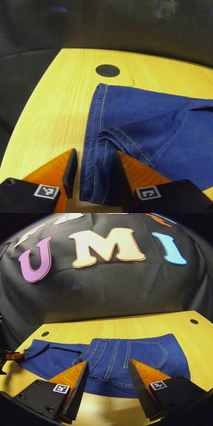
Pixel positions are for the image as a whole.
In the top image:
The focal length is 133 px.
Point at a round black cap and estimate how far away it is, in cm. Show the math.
Location: (108, 71)
Endpoints: (95, 71), (120, 71)
Span in the image = 120 - 95 = 25 px
Physical span: about 5.4 cm
Depth = focal length * physical span / span in the image = 133 * 5.4 / 25 = 28.7 cm
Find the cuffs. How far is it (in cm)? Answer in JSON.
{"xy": [95, 144], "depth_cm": 14.4}
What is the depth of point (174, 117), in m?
0.174
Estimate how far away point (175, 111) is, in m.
0.187
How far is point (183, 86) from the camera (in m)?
0.267
